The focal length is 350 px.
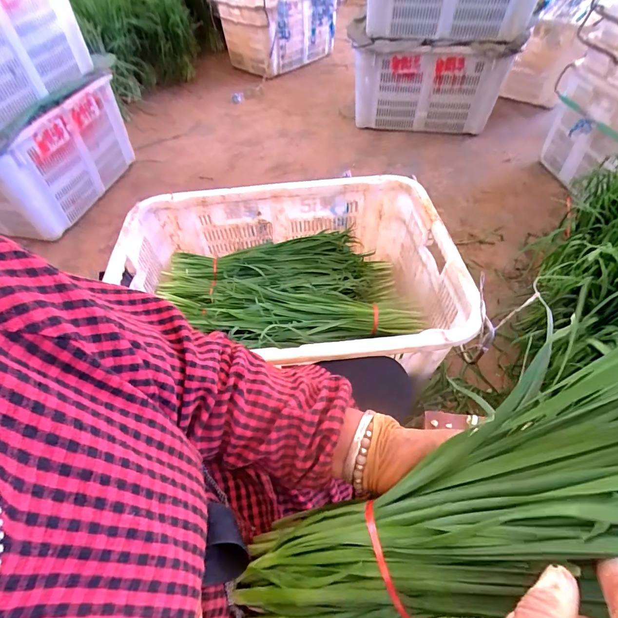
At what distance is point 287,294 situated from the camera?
2.698ft

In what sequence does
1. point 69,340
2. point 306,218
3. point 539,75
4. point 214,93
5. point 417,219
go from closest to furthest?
point 69,340 < point 417,219 < point 306,218 < point 539,75 < point 214,93

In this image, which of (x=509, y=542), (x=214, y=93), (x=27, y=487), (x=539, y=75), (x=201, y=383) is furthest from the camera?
(x=214, y=93)

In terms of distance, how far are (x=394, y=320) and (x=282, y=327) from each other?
0.839ft

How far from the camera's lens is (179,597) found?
0.20 m

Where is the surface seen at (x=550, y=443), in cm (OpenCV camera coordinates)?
(16.3, 9.1, 23.8)

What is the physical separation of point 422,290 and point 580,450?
64.2 cm

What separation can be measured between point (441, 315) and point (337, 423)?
1.684 feet

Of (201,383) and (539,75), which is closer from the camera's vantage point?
(201,383)

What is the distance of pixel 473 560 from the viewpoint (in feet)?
0.72

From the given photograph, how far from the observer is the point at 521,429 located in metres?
0.25

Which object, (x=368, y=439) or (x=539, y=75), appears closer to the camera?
(x=368, y=439)

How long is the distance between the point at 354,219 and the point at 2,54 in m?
1.18

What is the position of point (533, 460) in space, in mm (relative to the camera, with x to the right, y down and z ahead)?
(153, 103, 241)

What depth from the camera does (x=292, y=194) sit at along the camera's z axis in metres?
0.87

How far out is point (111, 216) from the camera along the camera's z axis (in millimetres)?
1527

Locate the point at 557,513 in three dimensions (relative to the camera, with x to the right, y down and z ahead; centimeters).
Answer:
(15.0, 12.4, 21.3)

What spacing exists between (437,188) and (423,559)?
147.1 cm

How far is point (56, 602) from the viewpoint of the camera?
0.528ft

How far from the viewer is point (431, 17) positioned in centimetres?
145.4

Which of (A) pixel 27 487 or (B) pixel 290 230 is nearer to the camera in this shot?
(A) pixel 27 487

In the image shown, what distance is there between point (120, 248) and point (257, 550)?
67.1cm

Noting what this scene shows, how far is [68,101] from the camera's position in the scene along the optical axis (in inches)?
49.95
